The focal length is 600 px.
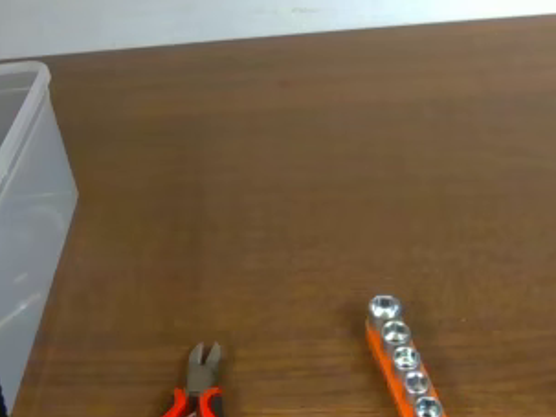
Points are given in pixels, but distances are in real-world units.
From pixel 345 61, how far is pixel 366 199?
0.677 feet

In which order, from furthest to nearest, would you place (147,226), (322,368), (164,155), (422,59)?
1. (422,59)
2. (164,155)
3. (147,226)
4. (322,368)

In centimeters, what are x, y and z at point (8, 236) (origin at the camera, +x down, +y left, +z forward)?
(1.4, 13.4, 30.0)

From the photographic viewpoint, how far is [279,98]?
508 millimetres

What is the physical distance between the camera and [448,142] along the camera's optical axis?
0.424 meters

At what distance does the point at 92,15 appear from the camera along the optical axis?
2.026 feet

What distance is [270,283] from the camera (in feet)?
1.112

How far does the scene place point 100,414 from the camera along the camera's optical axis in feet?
0.940

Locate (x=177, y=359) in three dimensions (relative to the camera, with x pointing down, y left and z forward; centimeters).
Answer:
(7.6, 5.1, 30.6)

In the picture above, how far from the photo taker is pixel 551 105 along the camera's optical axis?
1.455ft

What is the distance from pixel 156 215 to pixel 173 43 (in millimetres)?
291

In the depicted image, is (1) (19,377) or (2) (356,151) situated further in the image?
(2) (356,151)

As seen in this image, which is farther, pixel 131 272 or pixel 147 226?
pixel 147 226

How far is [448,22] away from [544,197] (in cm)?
28.2

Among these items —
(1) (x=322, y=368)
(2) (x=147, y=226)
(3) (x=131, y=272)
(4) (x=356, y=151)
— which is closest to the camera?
(1) (x=322, y=368)

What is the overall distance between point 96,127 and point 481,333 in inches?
14.08

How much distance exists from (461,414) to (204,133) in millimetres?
297

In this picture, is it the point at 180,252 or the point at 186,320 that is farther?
the point at 180,252

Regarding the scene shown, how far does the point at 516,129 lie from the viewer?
16.76 inches

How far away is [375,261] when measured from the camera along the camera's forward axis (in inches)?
13.43

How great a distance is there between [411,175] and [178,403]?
8.52 inches

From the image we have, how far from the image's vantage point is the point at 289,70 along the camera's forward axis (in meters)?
0.547

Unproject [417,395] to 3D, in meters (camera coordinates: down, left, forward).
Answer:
(0.078, -0.059, 0.251)
